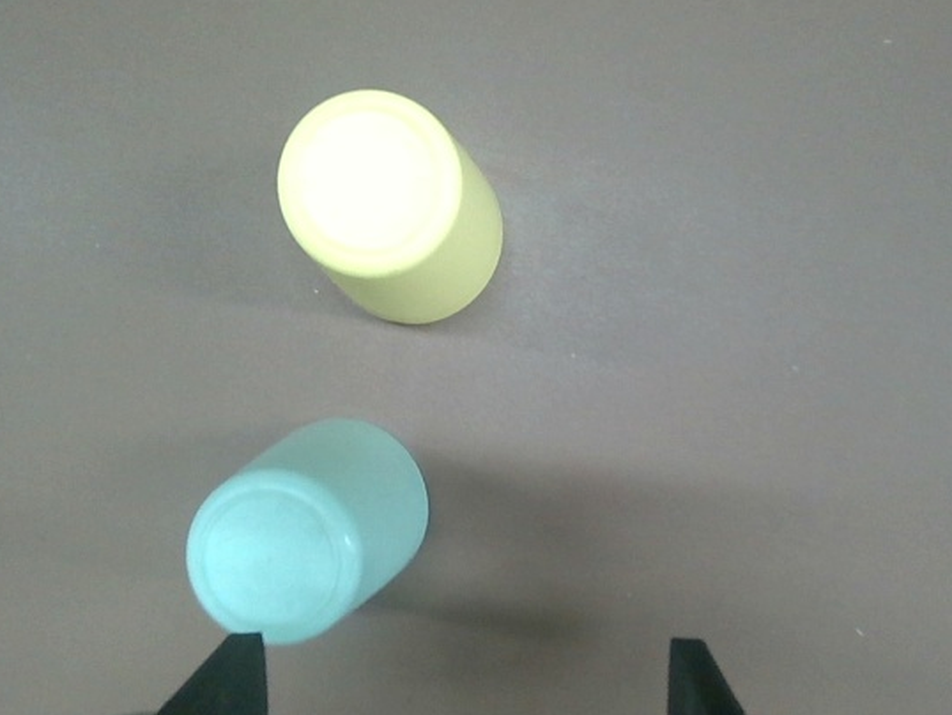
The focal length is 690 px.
Question: In an upside-down mirrored copy of this picture, flipped only top to bottom, which half holds the light blue cup @ [321, 519]: right or left?
[a] left
[b] right
Answer: a

Question: The light blue cup @ [321, 519] would fall on which page of a book spread, right or left, if the image is printed mirrored?
[a] right
[b] left
Answer: a

